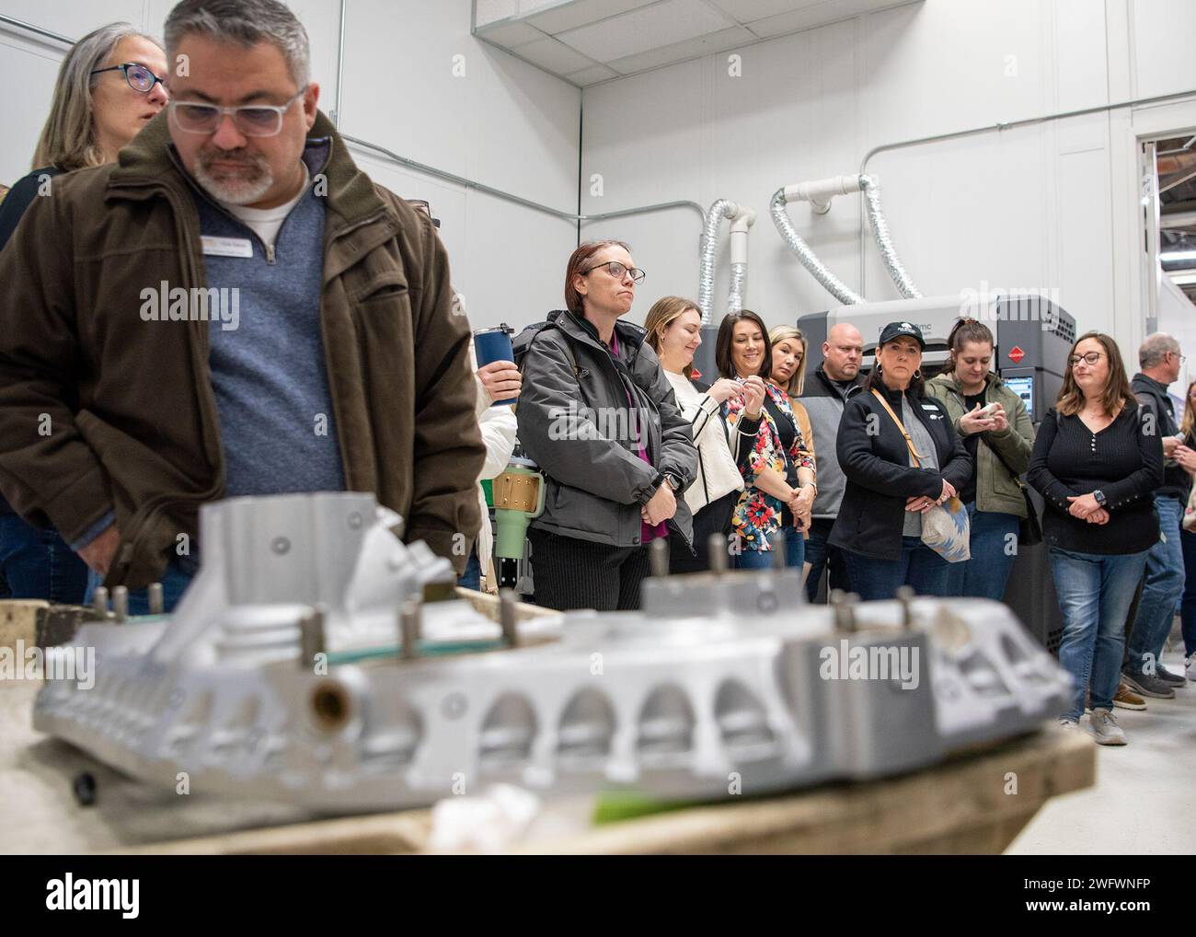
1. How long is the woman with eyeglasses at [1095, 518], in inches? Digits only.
53.8
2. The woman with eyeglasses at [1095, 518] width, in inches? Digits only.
14.6
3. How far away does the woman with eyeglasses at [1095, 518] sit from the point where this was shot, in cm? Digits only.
471.6
